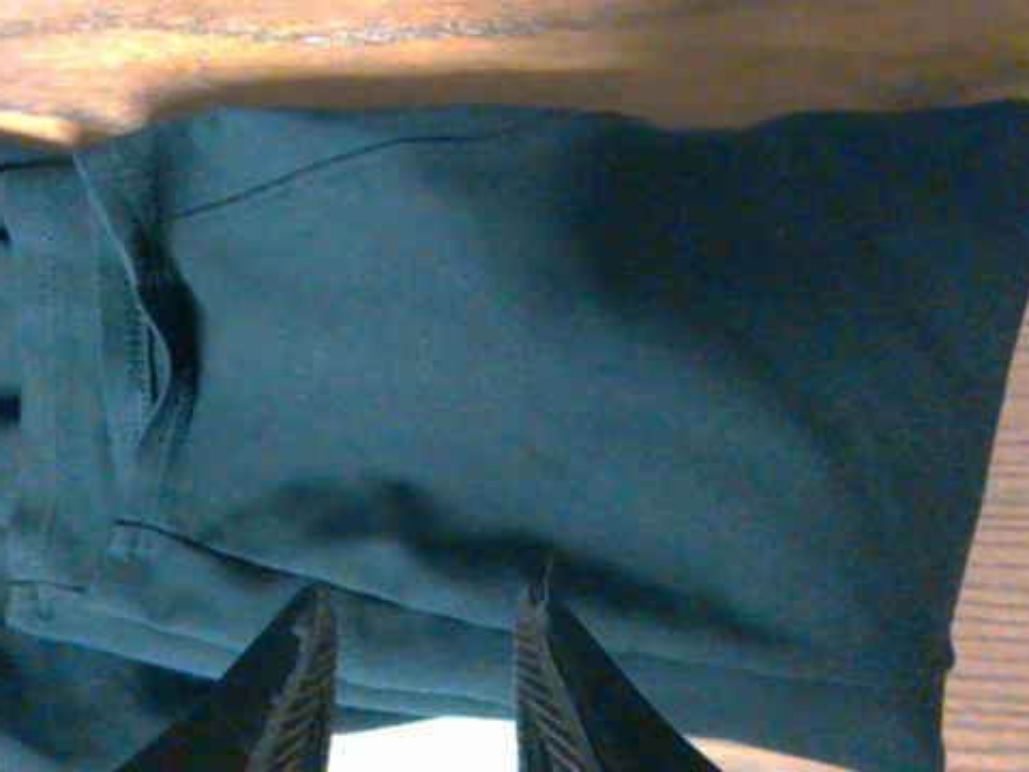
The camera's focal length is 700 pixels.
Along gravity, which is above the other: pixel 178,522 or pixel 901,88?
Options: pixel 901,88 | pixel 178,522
pixel 178,522
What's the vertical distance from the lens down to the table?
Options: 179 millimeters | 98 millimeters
179 millimeters
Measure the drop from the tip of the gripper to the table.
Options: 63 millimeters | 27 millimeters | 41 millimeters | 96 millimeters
96 millimeters
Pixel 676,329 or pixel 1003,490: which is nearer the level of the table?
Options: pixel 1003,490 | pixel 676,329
pixel 1003,490
